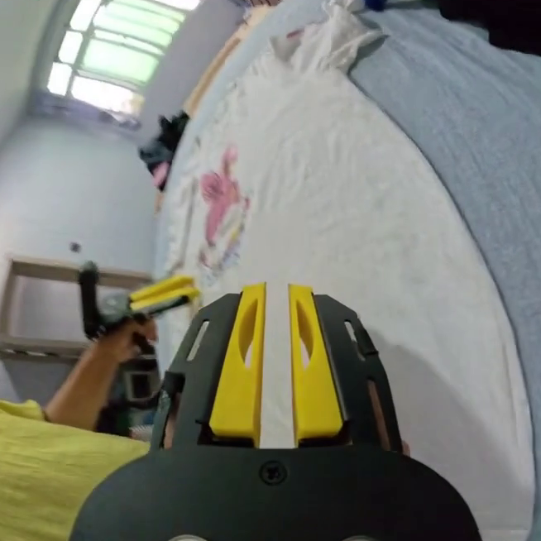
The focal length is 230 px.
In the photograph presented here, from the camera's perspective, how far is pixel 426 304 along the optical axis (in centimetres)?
14.2

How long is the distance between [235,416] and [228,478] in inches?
0.81

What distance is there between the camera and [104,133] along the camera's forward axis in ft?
9.710

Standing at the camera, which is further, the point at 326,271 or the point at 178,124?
the point at 178,124

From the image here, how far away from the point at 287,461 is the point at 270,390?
0.232 metres

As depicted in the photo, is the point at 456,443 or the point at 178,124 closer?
the point at 456,443

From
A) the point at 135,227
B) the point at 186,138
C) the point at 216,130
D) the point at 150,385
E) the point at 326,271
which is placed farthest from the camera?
the point at 135,227

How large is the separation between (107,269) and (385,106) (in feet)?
9.620

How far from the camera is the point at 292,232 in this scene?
0.267m

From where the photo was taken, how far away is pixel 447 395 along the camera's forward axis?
0.114 meters

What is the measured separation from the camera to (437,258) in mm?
141

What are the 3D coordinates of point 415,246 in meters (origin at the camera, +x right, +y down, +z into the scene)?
(0.110, -0.021, 0.155)

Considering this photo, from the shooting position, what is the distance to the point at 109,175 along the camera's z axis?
2.788m

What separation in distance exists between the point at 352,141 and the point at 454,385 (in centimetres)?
23.8

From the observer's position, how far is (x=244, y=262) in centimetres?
33.6

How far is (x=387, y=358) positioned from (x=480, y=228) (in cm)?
12.0

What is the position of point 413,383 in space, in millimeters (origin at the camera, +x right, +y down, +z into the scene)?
(105, 80, 136)

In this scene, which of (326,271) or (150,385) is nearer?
(326,271)

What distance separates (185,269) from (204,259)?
0.118 metres

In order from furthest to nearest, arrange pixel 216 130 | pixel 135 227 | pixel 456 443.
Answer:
pixel 135 227 → pixel 216 130 → pixel 456 443

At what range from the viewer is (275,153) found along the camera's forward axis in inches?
12.57

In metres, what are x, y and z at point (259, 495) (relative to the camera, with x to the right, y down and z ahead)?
(-0.003, 0.048, 0.035)

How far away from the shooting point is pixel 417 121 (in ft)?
0.537
